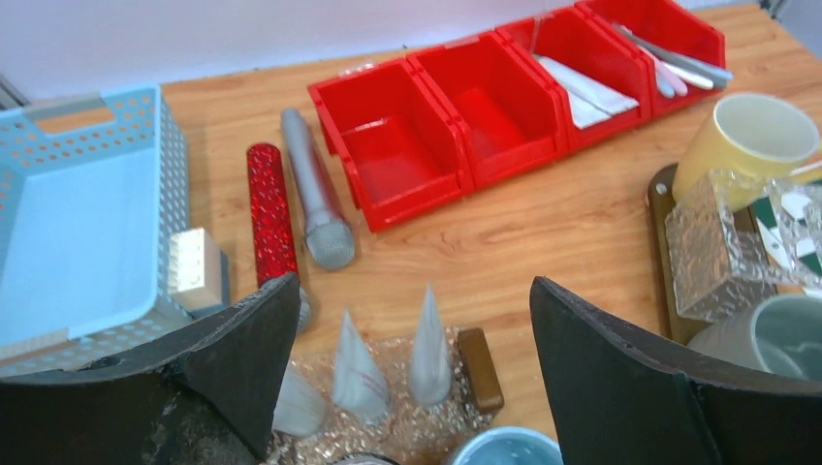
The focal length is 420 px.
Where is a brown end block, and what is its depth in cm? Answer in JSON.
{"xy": [487, 391], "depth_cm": 29.1}
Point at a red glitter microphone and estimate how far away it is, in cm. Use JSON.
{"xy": [275, 256], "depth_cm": 39.6}
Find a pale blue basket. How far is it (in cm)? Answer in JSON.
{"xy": [95, 178], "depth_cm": 50.0}
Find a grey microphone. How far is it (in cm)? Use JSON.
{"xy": [330, 236], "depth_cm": 40.2}
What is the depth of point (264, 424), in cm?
11.4
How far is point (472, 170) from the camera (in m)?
0.44
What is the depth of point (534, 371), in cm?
37.4
